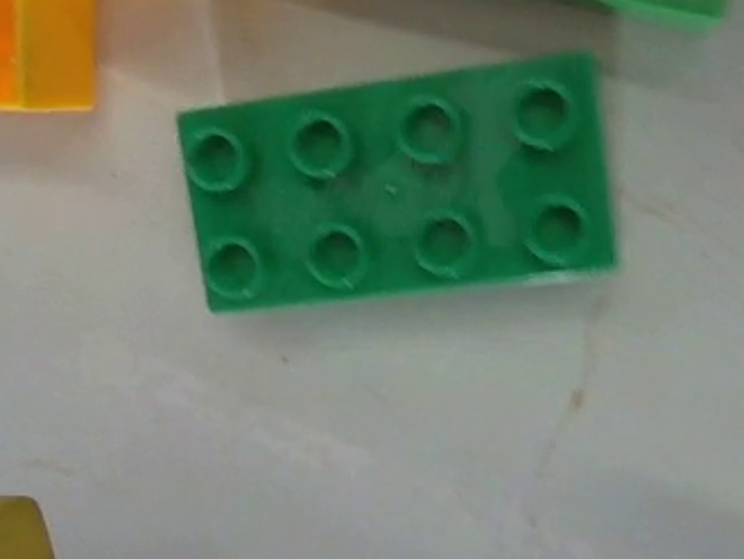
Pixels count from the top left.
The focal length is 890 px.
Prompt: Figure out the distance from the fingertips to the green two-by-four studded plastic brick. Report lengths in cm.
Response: 5.1

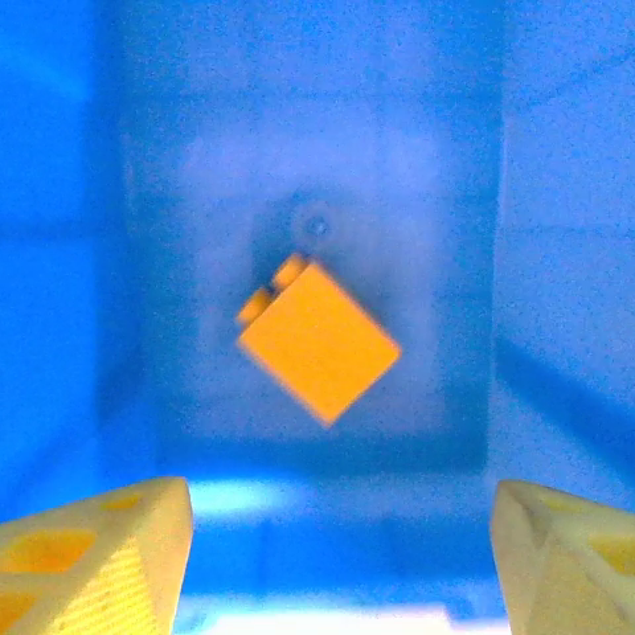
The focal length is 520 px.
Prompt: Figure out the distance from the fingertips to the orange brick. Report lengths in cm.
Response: 6.6

